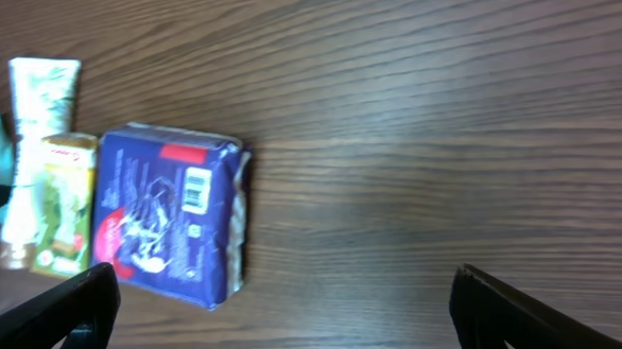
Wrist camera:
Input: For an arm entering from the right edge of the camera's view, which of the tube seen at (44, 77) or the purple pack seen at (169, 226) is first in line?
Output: the purple pack
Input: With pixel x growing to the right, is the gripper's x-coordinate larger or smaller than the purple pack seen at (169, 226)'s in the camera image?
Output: larger
